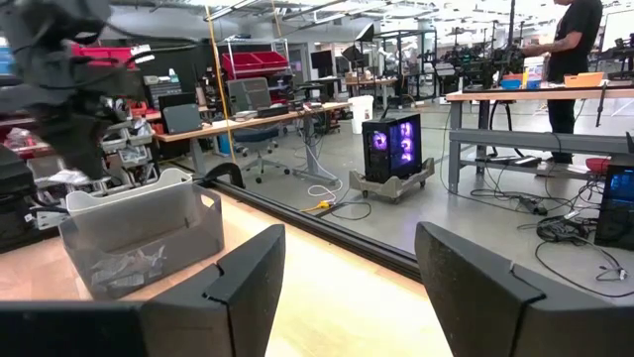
Pixel (x=169, y=85) or pixel (x=335, y=68), which one's closer? Return JSON.
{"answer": "pixel (x=169, y=85)"}

Depth check: is pixel (x=508, y=237) in front of pixel (x=395, y=98) from the camera's point of view? Return JSON.
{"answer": true}

Could you tell me how far apart pixel (x=395, y=98) and pixel (x=428, y=131) really are (feet)? Return JSON.
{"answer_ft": 2.7}

How far is pixel (x=274, y=75) from me, looking through this camera (feet)? Return JSON.
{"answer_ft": 11.7}

Estimate the distance from the camera to pixel (x=428, y=131). (in feet) Return JSON.
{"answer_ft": 13.6}

